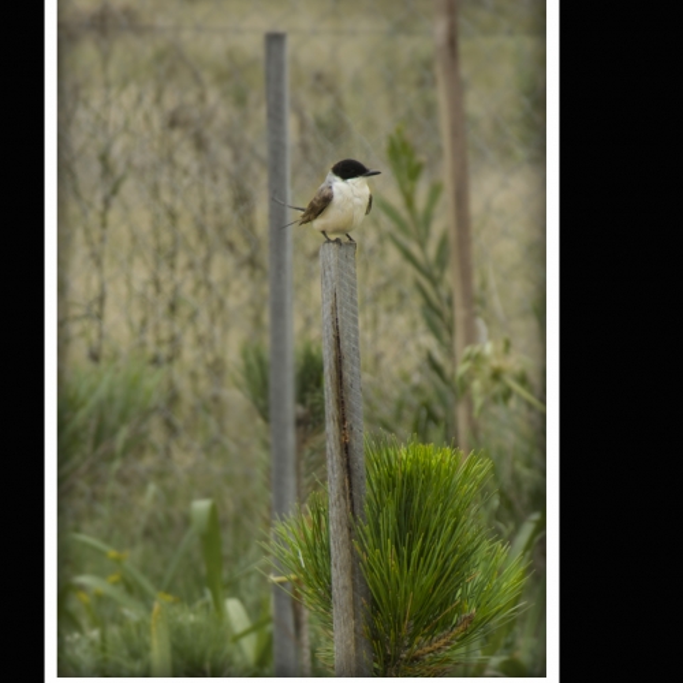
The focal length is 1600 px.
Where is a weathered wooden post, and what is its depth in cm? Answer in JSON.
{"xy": [346, 458], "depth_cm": 187.4}
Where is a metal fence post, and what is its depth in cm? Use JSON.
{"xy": [282, 328], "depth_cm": 257.9}
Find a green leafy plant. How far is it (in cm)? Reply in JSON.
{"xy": [428, 286], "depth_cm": 277.8}
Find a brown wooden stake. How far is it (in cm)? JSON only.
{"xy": [452, 165], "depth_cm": 264.3}
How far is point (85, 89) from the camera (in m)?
2.780
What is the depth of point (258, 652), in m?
2.608
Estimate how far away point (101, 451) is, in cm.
271.3
